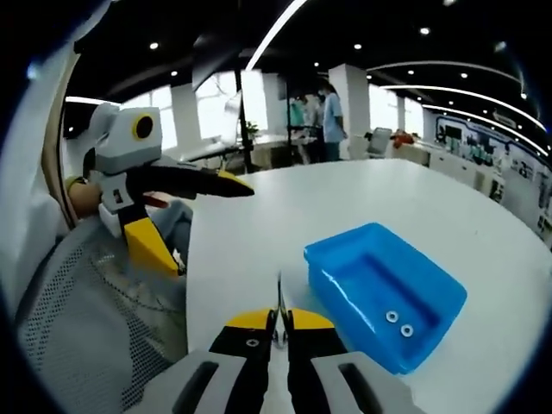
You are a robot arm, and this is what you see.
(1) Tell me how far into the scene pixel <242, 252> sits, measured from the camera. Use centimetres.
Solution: about 28.6 centimetres
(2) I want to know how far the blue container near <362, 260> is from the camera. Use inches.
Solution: about 9.3 inches
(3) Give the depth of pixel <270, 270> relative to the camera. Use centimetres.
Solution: about 24.8 centimetres
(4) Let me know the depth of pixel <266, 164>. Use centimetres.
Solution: about 287.8 centimetres
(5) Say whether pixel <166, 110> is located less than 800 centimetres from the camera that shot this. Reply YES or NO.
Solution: YES
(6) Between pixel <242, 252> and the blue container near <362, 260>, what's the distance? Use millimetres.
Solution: about 184 millimetres
